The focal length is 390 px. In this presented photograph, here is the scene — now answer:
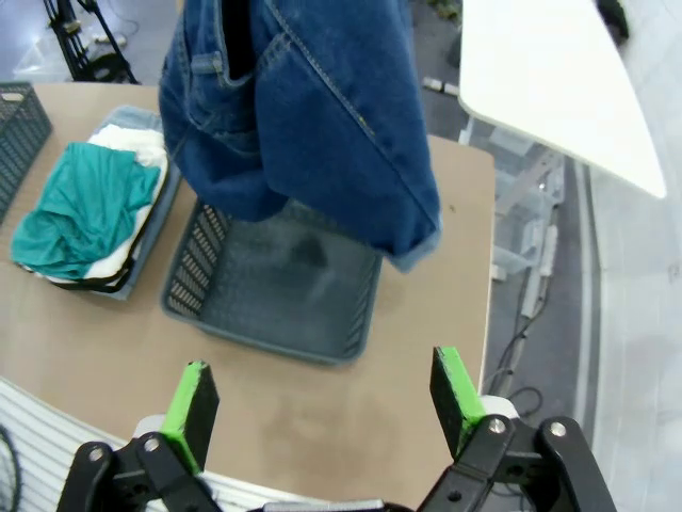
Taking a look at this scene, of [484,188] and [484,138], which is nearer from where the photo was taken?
[484,188]

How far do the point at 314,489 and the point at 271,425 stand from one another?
0.331 ft

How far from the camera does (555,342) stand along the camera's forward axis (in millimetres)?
1488

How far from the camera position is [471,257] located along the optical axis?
22.62 inches

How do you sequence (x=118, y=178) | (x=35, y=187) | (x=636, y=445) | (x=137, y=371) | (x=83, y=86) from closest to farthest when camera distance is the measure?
(x=137, y=371)
(x=118, y=178)
(x=35, y=187)
(x=83, y=86)
(x=636, y=445)

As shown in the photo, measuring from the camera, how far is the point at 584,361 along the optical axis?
1.44 m

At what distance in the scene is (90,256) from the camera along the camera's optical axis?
1.519ft

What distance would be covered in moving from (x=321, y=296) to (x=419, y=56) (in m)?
2.02

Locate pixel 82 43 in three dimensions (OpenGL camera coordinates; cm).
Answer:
(-174.2, 149.6, -189.5)

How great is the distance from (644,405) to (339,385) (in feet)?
4.30

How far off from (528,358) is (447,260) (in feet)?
3.80

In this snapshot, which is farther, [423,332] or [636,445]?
[636,445]

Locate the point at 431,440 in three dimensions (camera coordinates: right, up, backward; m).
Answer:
(0.120, -0.232, -0.472)

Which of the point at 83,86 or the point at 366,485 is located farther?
the point at 83,86

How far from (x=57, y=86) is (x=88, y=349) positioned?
61.7cm

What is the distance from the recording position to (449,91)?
6.179 feet

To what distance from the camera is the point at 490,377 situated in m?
1.42

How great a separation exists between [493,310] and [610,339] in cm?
56.7

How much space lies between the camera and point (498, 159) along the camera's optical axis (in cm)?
178.1

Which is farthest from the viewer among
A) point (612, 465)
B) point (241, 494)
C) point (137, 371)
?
point (612, 465)

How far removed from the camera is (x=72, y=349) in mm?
461

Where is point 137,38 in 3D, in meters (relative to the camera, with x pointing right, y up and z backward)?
(-1.291, 1.439, -1.945)

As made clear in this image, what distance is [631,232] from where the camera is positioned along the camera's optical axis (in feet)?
4.56
